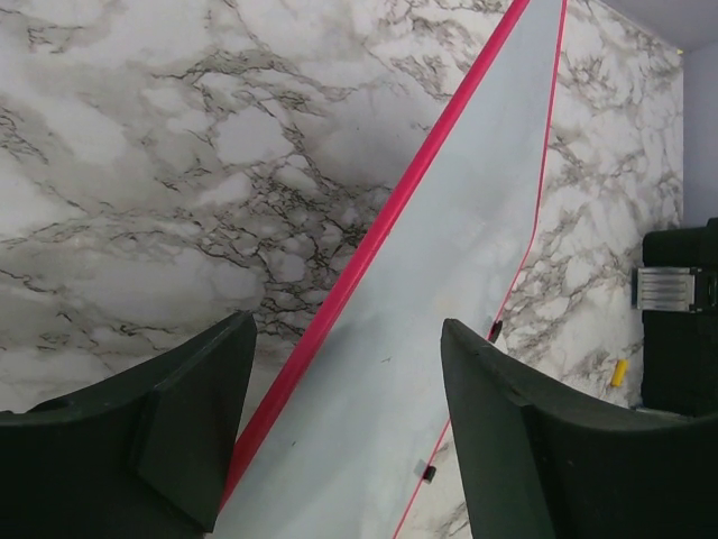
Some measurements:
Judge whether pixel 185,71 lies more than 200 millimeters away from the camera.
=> yes
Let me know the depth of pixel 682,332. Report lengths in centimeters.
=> 65.5 centimeters
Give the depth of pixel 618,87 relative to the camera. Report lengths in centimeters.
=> 64.5 centimeters
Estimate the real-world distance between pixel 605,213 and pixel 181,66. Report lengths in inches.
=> 22.9 inches
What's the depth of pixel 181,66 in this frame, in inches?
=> 11.2 inches
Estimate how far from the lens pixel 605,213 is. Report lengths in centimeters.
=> 62.7 centimeters
